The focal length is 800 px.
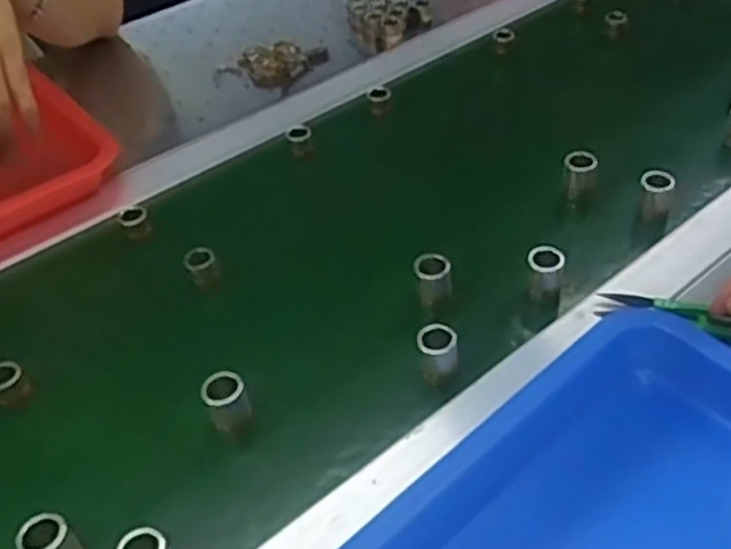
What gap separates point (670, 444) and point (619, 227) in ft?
0.644

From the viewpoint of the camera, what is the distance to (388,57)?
740mm

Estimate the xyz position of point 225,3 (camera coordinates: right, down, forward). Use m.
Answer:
(-0.146, -0.287, 0.865)

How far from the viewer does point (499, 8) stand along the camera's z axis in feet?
2.604

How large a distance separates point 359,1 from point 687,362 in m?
0.507

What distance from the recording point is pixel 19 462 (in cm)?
49.5

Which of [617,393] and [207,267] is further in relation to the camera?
[207,267]

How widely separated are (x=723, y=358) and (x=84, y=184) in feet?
1.512

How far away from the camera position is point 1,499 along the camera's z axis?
486 mm

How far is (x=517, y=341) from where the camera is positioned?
0.486 m

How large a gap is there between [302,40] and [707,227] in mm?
427

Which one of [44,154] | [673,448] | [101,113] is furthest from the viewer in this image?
[101,113]

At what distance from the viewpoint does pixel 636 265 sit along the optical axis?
0.546 m

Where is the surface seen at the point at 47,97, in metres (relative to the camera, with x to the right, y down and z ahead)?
(-0.266, -0.149, 0.700)

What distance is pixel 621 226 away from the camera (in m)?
0.566

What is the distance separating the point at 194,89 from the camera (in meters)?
0.733

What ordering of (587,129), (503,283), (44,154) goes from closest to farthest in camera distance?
(503,283)
(44,154)
(587,129)

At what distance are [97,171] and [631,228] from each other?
397 mm

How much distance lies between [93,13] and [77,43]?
1.25 inches

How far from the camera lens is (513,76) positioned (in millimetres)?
736

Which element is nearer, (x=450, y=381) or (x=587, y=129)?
(x=450, y=381)

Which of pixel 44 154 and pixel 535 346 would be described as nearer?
pixel 535 346

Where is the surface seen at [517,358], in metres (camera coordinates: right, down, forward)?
(0.091, 0.050, 0.475)
